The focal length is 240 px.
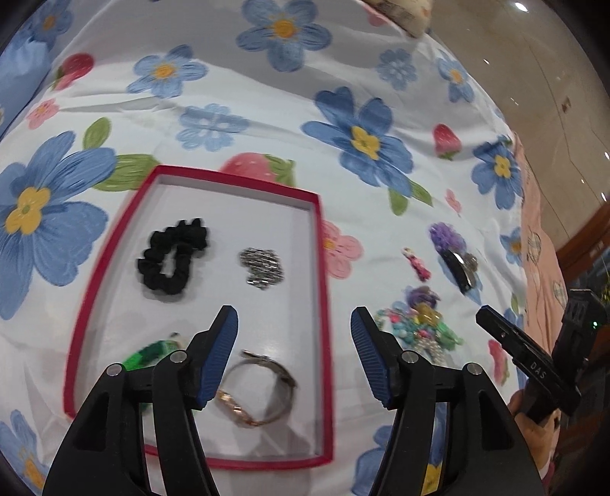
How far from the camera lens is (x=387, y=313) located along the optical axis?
0.26 metres

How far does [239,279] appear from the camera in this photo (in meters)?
0.22

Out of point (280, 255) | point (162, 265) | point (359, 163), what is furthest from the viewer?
point (359, 163)

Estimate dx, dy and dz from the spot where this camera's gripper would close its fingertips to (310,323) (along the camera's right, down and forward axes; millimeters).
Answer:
(16, 35, 88)

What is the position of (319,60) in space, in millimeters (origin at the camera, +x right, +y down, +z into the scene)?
(49, -373, 347)

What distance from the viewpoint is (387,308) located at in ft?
0.87

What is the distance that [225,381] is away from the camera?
0.542ft

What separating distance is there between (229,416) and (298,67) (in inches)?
20.67

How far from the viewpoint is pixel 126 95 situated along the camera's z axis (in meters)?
0.26

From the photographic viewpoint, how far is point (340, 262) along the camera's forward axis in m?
0.28

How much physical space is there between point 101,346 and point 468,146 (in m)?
0.87

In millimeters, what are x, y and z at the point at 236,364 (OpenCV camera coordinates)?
(-48, 94, 177)

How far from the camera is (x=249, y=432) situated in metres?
0.14

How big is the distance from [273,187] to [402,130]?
42.3cm

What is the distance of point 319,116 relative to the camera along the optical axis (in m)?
0.41

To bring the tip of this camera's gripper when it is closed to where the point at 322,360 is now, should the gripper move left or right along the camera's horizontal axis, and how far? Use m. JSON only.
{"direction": "right", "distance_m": 0.025}

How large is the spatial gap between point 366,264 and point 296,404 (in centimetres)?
18.7

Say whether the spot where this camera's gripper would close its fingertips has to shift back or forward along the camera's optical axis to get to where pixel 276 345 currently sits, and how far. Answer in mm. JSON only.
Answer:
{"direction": "forward", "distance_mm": 67}

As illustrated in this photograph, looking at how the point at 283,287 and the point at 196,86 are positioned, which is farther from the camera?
the point at 196,86

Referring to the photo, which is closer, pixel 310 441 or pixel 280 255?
pixel 310 441

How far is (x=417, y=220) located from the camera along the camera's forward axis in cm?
39.8

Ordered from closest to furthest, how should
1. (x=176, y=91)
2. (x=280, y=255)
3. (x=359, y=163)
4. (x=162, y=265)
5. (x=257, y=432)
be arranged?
(x=257, y=432)
(x=162, y=265)
(x=280, y=255)
(x=176, y=91)
(x=359, y=163)

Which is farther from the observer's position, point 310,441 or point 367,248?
point 367,248

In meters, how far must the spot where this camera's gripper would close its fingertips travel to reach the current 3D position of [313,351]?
0.09

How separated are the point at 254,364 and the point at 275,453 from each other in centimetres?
8.3

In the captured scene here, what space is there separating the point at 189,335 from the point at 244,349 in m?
0.05

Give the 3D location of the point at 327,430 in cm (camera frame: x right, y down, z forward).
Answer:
(2.6, 14.0, 14.3)
